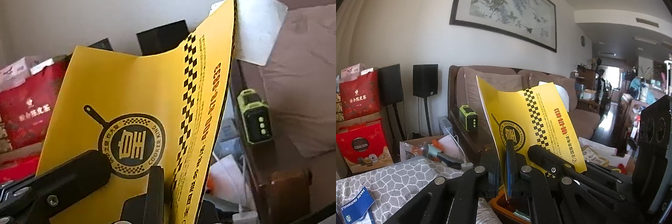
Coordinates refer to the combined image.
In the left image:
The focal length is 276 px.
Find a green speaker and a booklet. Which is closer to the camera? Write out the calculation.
Green speaker: pixel (254, 121), depth ≈ 55.7 cm
Booklet: pixel (135, 110), depth ≈ 15.2 cm
Comparison: 15.2 < 55.7
Closer to the camera: booklet
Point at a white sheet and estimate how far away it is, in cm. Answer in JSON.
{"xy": [258, 29], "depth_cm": 10.7}
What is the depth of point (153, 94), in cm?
15.5
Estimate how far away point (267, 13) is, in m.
0.106
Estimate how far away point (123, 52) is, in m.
1.140
